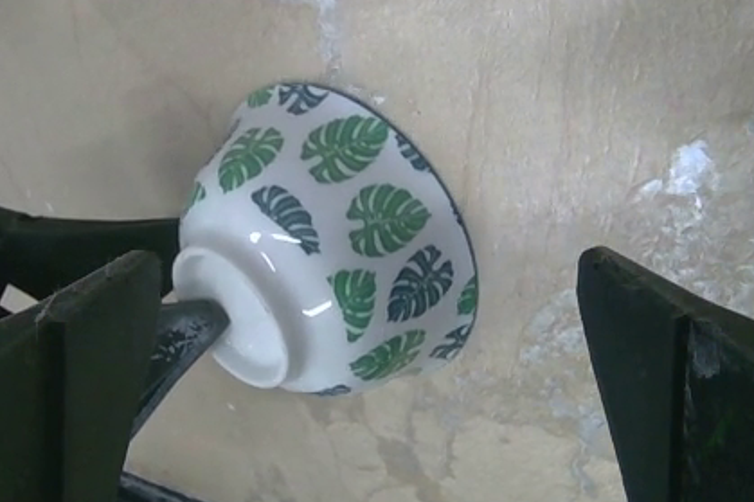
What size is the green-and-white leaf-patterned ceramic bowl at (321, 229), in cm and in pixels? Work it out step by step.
Physical size: about 9.5 cm
Edge pixels: (311, 391), (349, 98)
Apparent size = sqrt((349 - 311)^2 + (391 - 98)^2) = 295 px
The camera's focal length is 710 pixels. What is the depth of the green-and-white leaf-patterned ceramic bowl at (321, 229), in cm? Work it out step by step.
Depth = focal length * physical size / apparent size = 710 * 9.5 / 295 = 22.9 cm
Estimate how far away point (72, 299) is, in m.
0.111
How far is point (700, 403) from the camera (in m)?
0.094
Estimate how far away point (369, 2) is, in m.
0.208
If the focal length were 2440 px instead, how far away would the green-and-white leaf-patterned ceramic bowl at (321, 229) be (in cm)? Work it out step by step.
Depth = focal length * physical size / apparent size = 2440 * 9.5 / 295 = 78.6 cm
